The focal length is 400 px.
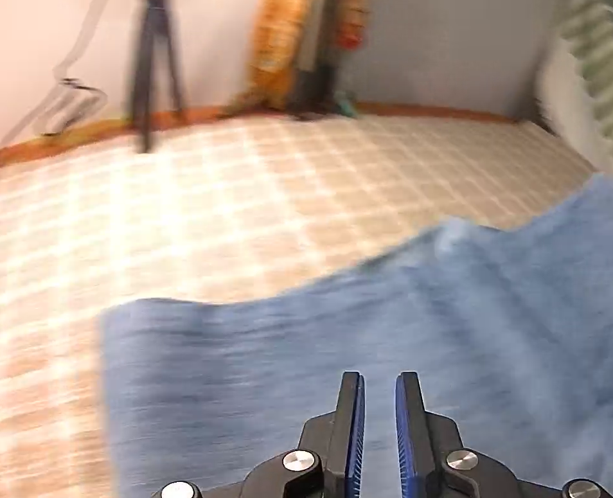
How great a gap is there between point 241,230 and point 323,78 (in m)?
0.266

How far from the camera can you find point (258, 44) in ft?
1.586

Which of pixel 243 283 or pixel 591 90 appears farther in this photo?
pixel 591 90

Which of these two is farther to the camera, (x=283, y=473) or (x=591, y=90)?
(x=591, y=90)

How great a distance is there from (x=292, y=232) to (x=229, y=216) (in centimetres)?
6.5

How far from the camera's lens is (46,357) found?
0.246 metres

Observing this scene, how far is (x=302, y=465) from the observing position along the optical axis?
7.3 cm

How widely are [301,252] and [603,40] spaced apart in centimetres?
70.9

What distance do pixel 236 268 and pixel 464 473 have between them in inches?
10.80

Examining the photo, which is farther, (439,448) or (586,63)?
(586,63)

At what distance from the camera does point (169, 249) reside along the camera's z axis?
33.7 cm

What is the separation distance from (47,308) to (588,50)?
0.900m

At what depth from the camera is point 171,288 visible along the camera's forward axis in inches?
11.91

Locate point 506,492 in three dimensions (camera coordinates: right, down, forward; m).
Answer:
(0.036, 0.046, 0.057)

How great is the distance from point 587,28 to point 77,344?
0.908 meters

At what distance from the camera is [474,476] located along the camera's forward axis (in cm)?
6.4

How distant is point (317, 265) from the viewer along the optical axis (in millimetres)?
330

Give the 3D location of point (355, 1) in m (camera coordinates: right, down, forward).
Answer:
(0.048, -0.328, 0.446)

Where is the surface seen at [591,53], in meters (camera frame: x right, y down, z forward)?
(0.516, -0.399, 0.541)

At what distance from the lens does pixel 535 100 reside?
2.309ft

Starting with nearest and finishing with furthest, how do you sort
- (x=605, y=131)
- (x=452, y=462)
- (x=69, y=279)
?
(x=452, y=462) < (x=69, y=279) < (x=605, y=131)

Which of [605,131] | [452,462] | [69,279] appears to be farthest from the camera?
[605,131]

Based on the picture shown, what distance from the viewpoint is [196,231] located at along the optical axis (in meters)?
0.357
